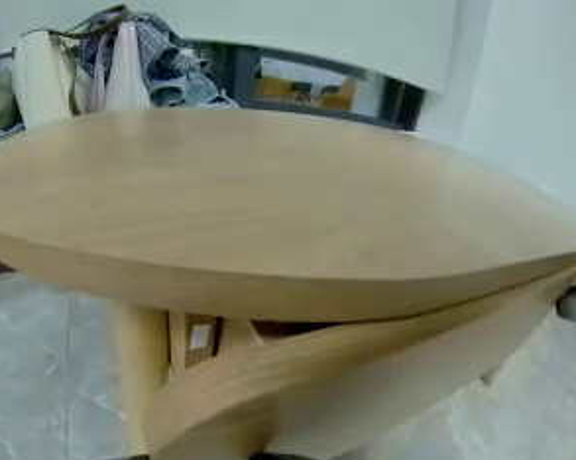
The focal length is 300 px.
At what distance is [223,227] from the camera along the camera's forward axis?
91 millimetres

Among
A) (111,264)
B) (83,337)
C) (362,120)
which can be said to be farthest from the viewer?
(362,120)

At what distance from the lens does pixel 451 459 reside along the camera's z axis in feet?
1.54

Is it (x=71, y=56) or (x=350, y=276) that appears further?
(x=71, y=56)

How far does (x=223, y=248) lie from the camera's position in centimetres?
8.0

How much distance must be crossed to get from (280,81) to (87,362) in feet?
4.49

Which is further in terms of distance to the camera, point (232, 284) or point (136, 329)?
point (136, 329)

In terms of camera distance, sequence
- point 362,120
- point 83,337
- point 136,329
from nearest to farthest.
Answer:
point 136,329 → point 83,337 → point 362,120

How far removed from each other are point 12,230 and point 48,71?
2.384 feet

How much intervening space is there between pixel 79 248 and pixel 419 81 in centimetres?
148.3

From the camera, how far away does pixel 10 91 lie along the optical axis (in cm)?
52.7

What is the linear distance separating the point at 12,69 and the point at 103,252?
836 mm

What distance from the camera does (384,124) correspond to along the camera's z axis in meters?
1.47

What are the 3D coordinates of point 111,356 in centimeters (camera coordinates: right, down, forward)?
(-34.8, 24.9, 48.1)

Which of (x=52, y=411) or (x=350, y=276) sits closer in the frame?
(x=350, y=276)

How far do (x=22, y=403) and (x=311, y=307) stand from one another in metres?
0.60

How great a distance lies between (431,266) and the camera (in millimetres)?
101

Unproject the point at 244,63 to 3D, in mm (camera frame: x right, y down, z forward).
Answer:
(-115, -555, 969)

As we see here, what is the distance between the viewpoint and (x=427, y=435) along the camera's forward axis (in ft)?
1.67

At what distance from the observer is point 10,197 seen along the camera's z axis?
10.0 cm

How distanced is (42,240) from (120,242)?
25 mm

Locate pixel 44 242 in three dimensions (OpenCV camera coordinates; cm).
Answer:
(-6.8, 0.0, 6.6)

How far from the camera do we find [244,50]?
948mm
